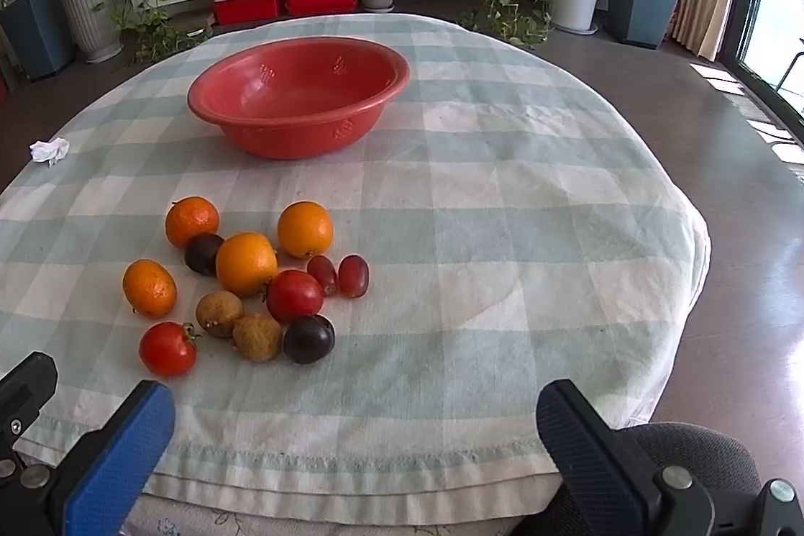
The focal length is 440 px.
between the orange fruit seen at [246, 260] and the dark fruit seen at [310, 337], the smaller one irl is the dark fruit.
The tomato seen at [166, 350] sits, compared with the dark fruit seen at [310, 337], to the left in the photo.
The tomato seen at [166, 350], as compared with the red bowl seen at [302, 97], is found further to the left in the image.
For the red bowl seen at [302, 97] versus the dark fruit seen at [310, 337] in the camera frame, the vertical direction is up.
